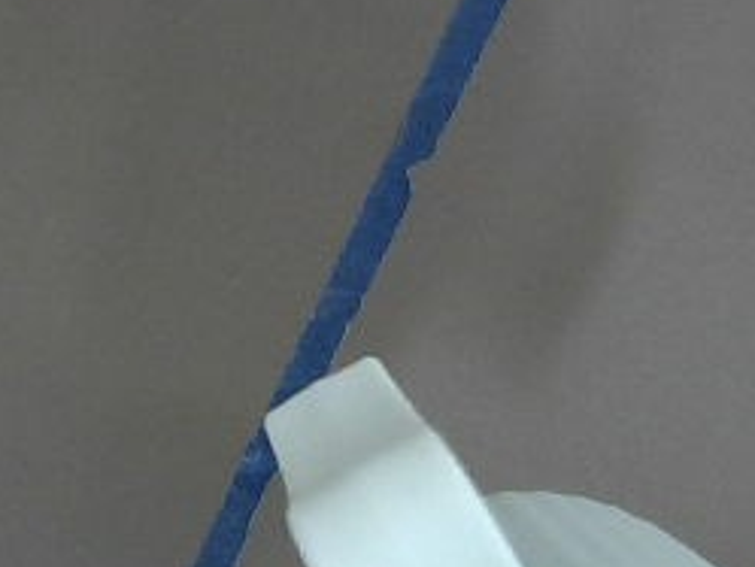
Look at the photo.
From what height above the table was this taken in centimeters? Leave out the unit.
30.9

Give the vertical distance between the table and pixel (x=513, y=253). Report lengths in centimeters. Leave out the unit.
0.0

